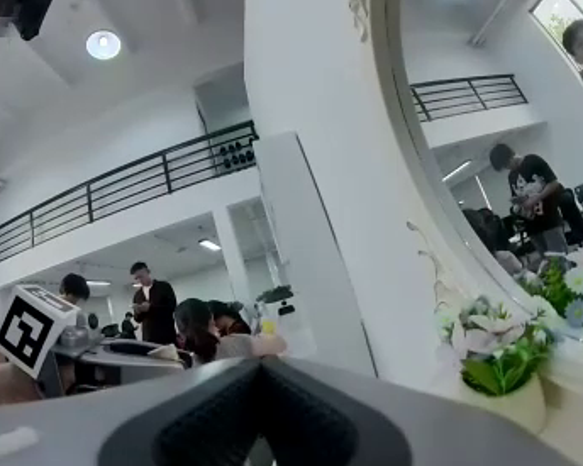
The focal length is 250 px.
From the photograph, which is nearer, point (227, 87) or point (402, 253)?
point (402, 253)

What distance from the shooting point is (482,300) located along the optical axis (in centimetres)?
31.8

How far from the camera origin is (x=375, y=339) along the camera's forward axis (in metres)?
1.101

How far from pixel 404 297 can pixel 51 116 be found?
6.483 meters

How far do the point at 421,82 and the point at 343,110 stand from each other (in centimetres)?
434.0

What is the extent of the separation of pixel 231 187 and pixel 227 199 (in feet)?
0.605

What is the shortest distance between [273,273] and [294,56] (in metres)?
3.727

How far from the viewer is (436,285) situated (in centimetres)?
48.0

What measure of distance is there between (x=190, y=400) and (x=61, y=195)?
5.432 m

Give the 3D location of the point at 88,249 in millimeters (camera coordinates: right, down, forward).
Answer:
(-3252, 285, 3394)

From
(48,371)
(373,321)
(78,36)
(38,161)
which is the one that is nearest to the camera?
(48,371)

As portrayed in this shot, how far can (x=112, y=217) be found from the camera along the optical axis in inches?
137.94

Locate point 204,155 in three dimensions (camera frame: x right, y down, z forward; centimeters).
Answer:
(-137.3, -124.8, 381.3)

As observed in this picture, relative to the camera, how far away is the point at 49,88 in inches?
129.87

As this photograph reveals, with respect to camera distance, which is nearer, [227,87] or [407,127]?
[407,127]

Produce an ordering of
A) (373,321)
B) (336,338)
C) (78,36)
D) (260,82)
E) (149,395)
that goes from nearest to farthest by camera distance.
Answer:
(149,395) → (373,321) → (336,338) → (260,82) → (78,36)

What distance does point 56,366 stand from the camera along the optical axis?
0.152 metres

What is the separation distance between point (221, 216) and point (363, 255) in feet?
9.374

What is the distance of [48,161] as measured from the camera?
3626 millimetres

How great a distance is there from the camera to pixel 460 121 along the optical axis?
3.709 m

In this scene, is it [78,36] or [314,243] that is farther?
[78,36]

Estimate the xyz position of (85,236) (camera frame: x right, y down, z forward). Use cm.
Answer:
(-337.2, 6.4, 343.9)

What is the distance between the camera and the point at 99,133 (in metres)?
3.798
